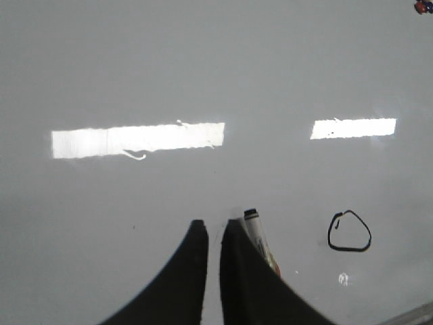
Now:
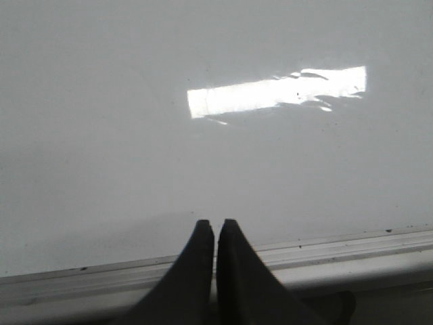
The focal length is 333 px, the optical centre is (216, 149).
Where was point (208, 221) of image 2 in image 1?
on the gripper
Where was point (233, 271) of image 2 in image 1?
on the gripper
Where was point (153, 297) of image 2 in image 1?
on the gripper
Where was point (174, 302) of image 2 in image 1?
on the gripper
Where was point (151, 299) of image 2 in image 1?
on the gripper
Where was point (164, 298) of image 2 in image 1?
on the gripper
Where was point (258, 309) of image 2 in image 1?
on the gripper
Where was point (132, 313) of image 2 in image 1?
on the gripper
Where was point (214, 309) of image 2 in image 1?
on the gripper
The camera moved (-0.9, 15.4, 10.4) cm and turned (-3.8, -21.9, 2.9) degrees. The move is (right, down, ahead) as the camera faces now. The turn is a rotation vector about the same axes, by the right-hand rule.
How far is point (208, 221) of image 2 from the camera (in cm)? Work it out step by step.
Match in image 1: it moves with the camera, so can't triangulate
Estimated depth ≈ 11.3 cm
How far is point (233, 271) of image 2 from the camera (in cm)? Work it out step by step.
Match in image 1: it moves with the camera, so can't triangulate
Estimated depth ≈ 8.0 cm
